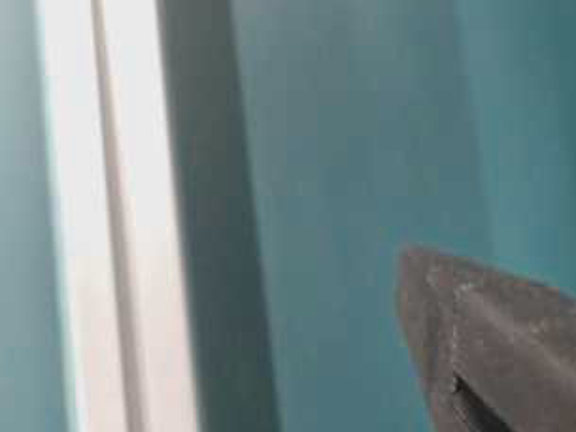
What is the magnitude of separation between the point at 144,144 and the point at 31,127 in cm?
6.7

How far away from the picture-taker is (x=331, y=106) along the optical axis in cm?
37.8

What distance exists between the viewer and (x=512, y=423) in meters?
0.125

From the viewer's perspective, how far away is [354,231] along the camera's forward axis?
1.211 feet

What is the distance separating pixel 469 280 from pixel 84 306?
0.191 meters

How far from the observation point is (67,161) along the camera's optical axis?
1.056ft

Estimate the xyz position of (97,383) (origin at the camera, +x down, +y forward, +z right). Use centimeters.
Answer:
(4.2, 30.6, -4.8)

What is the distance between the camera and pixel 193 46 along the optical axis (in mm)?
381

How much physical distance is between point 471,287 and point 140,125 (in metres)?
0.201

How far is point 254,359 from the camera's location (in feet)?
1.180

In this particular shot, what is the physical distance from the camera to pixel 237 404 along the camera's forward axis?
1.169 ft

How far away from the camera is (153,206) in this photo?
0.316m

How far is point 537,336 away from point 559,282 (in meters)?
0.259

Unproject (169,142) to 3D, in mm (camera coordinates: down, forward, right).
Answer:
(-19, 321, -31)

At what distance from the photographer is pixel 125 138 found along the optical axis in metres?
0.322

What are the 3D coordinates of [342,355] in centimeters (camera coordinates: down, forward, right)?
(4.1, 36.1, 1.6)

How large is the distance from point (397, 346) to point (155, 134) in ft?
0.321

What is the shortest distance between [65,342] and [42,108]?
0.240ft
